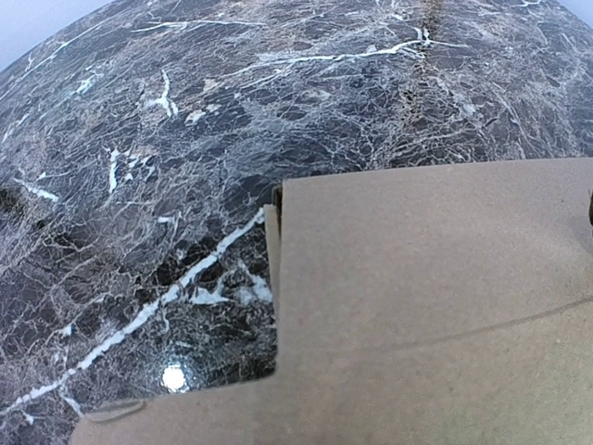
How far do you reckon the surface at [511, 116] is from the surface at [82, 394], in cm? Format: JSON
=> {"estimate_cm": 34.7}
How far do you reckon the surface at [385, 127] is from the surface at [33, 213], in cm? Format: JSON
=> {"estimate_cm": 27.0}
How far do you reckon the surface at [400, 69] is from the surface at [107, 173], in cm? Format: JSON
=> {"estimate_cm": 23.5}
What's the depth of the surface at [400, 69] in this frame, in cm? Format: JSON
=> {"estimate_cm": 22.1}
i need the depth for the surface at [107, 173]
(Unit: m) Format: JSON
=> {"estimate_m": 0.201}
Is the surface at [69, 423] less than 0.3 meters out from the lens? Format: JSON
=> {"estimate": true}
